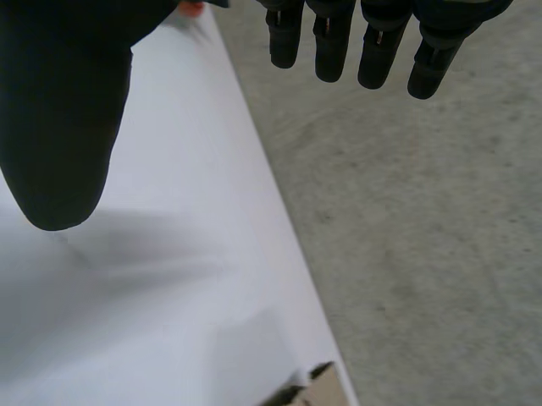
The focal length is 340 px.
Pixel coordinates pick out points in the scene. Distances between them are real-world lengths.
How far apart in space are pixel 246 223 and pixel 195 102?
20.8 cm

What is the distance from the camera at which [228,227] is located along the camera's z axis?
17.87 inches

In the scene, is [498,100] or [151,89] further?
[498,100]

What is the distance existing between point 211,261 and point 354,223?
14.33 inches

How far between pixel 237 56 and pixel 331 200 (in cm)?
42.7

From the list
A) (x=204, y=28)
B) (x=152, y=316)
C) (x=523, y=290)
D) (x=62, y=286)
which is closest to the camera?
(x=62, y=286)

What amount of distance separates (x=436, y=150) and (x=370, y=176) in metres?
0.13

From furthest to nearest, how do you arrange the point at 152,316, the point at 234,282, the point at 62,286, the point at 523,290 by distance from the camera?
1. the point at 523,290
2. the point at 234,282
3. the point at 152,316
4. the point at 62,286

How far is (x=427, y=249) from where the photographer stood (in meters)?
0.60

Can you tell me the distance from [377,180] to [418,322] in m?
0.27

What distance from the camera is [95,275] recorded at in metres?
0.25

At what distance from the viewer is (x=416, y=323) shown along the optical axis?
0.60 meters

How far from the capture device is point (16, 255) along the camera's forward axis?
20.6cm

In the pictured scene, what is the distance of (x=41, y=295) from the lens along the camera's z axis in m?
0.21

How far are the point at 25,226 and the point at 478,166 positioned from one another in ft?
2.12

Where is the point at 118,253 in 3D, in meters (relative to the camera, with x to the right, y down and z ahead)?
(-0.124, 0.044, 0.276)

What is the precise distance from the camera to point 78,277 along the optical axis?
0.24 metres

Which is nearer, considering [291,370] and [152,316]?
[152,316]

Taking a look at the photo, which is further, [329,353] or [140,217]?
[329,353]

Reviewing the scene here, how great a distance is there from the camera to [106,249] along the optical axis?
0.27m

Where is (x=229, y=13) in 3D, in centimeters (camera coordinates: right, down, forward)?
(-9.6, -46.9, 83.2)

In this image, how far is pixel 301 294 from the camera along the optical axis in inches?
23.58

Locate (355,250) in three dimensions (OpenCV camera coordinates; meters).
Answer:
(0.171, 0.099, 0.656)
